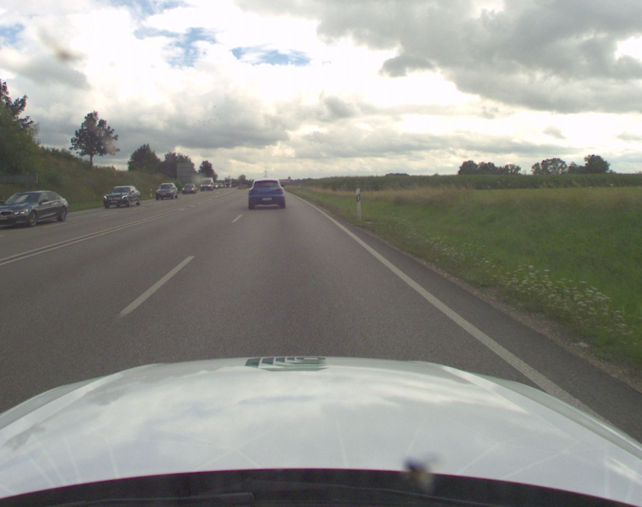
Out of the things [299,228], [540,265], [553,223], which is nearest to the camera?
[540,265]

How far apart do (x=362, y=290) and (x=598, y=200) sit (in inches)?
239

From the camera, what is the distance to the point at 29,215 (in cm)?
1872

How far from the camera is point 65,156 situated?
56.9 metres

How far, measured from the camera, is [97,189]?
45.6 metres

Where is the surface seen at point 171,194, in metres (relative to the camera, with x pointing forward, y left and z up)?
(49.18, 15.58, 5.92)

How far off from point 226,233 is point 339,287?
742 centimetres

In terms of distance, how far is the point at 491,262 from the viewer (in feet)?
25.0

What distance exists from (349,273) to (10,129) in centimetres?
3400

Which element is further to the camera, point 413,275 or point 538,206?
point 538,206

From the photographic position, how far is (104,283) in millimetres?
7245

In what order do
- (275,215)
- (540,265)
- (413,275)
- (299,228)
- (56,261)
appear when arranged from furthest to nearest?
(275,215) → (299,228) → (56,261) → (540,265) → (413,275)

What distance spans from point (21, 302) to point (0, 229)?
15.1 metres

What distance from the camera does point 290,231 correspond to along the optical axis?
44.9 feet

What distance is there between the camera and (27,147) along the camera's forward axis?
110 feet

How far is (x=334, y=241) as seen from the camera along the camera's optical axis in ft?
36.3

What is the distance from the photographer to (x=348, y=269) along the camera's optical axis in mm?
7991

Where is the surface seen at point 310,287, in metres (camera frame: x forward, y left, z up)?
(6.85, 0.19, -0.43)

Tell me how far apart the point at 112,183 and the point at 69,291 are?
53.4m

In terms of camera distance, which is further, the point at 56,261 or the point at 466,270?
the point at 56,261

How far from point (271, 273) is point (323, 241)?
143 inches

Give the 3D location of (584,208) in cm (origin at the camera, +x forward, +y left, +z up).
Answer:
(1024, -517, 94)

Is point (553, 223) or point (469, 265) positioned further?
point (553, 223)
